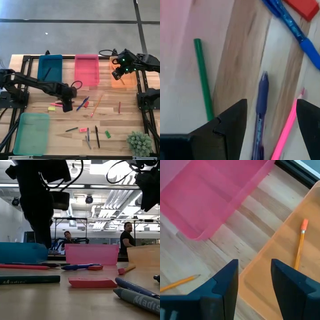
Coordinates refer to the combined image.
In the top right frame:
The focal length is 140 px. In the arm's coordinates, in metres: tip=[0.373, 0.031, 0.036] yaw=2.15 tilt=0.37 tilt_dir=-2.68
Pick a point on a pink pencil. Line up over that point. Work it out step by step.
Pink pencil: pixel (289, 127)
Spot straight below the gripper: (269, 99)
Offset right in the image ~ 0.023 m
Offset up in the image ~ -0.031 m
Image right, in the arm's axes = (cos(yaw), sin(yaw)) = (cos(2.15), sin(2.15)) = (-0.547, 0.837)
Image up, in the arm's axes = (-sin(yaw), cos(yaw)) = (-0.837, -0.547)
Move = offset right * image right + offset up * image up = 0.023 * (-0.547, 0.837) + (-0.031) * (-0.837, -0.547) = (0.013, 0.036) m
Goal = tip + move = (0.373, 0.031) + (0.013, 0.036) = (0.386, 0.067) m
Length of the move = sqrt(0.013**2 + 0.036**2) = 0.038 m
Lined up before the move (within 0.02 m)? 0.038 >= 0.02, so no
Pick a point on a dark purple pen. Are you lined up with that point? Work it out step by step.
Dark purple pen: pixel (260, 112)
Spot straight below the gripper: (269, 99)
Offset right in the image ~ -0.008 m
Offset up in the image ~ -0.015 m
Image right, in the arm's axes = (cos(yaw), sin(yaw)) = (cos(2.15), sin(2.15)) = (-0.547, 0.837)
Image up, in the arm's axes = (-sin(yaw), cos(yaw)) = (-0.837, -0.547)
Move = offset right * image right + offset up * image up = -0.008 * (-0.547, 0.837) + (-0.015) * (-0.837, -0.547) = (0.017, 0.002) m
Goal = tip + move = (0.373, 0.031) + (0.017, 0.002) = (0.390, 0.033) m
Length of the move = sqrt(0.017**2 + 0.002**2) = 0.017 m
Lined up (within 0.02 m)? 0.017 < 0.02, so yes
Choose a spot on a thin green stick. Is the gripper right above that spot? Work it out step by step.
Thin green stick: pixel (202, 77)
Spot straight below the gripper: (269, 99)
Offset right in the image ~ -0.070 m
Offset up in the image ~ 0.024 m
Image right, in the arm's axes = (cos(yaw), sin(yaw)) = (cos(2.15), sin(2.15)) = (-0.547, 0.837)
Image up, in the arm's axes = (-sin(yaw), cos(yaw)) = (-0.837, -0.547)
Move = offset right * image right + offset up * image up = -0.070 * (-0.547, 0.837) + 0.024 * (-0.837, -0.547) = (0.018, -0.072) m
Goal = tip + move = (0.373, 0.031) + (0.018, -0.072) = (0.391, -0.041) m
Length of the move = sqrt(0.018**2 + (-0.072)**2) = 0.074 m
Lined up (within 0.02 m)? 0.074 >= 0.02, so no
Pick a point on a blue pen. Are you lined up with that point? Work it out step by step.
Blue pen: pixel (296, 32)
Spot straight below the gripper: (269, 99)
Offset right in the image ~ 0.030 m
Offset up in the image ~ 0.072 m
Image right, in the arm's axes = (cos(yaw), sin(yaw)) = (cos(2.15), sin(2.15)) = (-0.547, 0.837)
Image up, in the arm's axes = (-sin(yaw), cos(yaw)) = (-0.837, -0.547)
Move = offset right * image right + offset up * image up = 0.030 * (-0.547, 0.837) + 0.072 * (-0.837, -0.547) = (-0.077, -0.014) m
Goal = tip + move = (0.373, 0.031) + (-0.077, -0.014) = (0.296, 0.017) m
Length of the move = sqrt((-0.077)**2 + (-0.014)**2) = 0.078 m
Lined up (within 0.02 m)? 0.078 >= 0.02, so no
